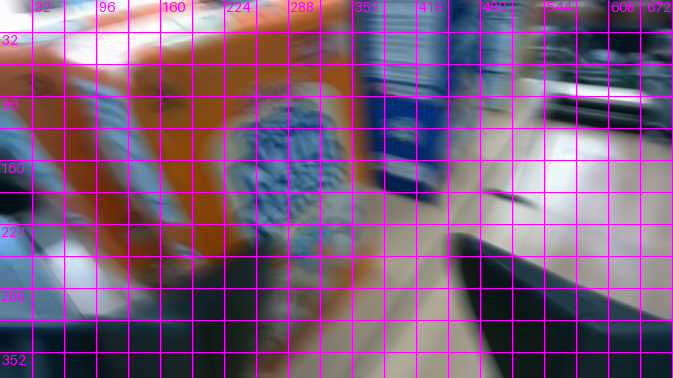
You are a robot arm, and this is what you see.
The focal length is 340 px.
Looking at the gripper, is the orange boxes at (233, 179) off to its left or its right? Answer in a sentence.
Relative to the end effector, the orange boxes at (233, 179) falls on the left.
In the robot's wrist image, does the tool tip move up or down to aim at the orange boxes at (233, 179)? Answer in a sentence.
In the gripper's camera frame, the direction toward the orange boxes at (233, 179) is up.
